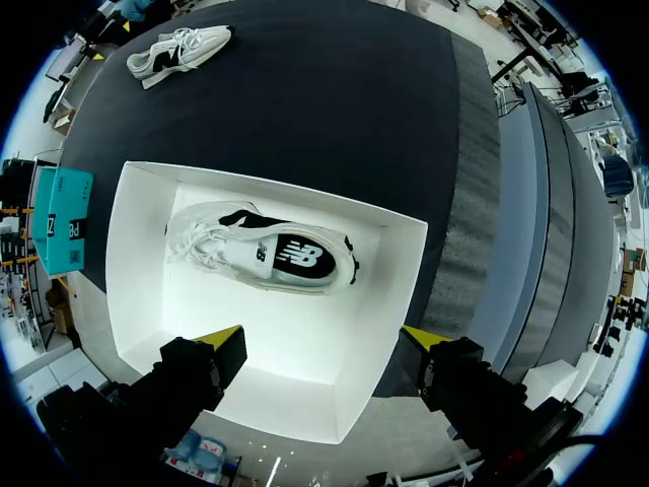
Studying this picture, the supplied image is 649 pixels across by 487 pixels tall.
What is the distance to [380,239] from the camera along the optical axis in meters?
0.32

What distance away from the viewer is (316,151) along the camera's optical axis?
12.35 inches

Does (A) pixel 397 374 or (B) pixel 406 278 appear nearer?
(B) pixel 406 278

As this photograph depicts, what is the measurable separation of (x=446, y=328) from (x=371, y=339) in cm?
20.0

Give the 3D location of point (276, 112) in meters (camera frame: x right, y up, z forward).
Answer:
(-0.080, 0.234, 0.308)

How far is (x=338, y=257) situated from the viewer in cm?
23.2

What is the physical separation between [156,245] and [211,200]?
131mm

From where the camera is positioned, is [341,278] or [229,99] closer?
[341,278]

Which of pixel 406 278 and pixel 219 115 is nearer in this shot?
pixel 406 278

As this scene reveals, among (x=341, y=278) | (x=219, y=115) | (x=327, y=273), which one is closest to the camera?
(x=341, y=278)

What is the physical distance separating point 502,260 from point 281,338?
0.46 metres

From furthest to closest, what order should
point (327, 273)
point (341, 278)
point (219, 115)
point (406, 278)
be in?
1. point (219, 115)
2. point (327, 273)
3. point (341, 278)
4. point (406, 278)

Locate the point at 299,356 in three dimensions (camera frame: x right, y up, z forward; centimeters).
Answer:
(-4.0, -18.5, 33.3)

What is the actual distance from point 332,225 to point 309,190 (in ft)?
0.47

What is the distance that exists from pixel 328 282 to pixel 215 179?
183mm

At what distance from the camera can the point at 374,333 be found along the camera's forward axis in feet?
0.80

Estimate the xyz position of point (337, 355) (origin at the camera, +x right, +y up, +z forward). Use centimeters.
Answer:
(2.5, -18.3, 33.5)

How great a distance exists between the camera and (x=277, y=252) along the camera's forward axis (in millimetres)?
282

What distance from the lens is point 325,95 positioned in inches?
12.06

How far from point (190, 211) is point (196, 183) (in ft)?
0.17

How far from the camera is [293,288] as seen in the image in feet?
0.82

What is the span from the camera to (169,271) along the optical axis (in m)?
0.32

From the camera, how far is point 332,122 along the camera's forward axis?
1.018ft
